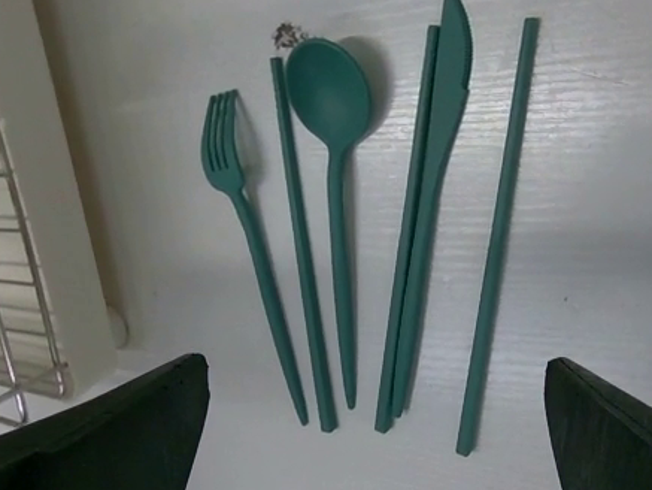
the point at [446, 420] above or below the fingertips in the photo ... below
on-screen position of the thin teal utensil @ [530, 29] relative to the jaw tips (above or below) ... above
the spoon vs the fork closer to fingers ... spoon
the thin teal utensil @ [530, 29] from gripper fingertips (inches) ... 5.5
